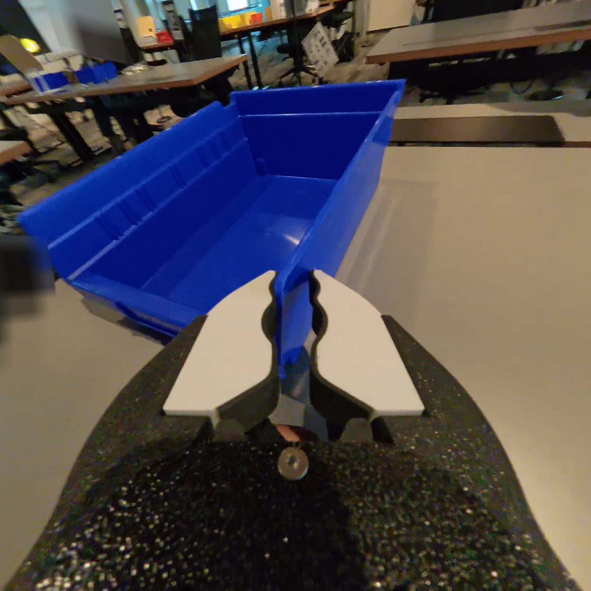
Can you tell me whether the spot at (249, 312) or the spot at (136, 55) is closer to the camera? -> The spot at (249, 312).
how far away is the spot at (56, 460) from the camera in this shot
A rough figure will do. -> About 17 cm.
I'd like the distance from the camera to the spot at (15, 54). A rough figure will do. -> About 210 cm.
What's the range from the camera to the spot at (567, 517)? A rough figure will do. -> About 12 cm.
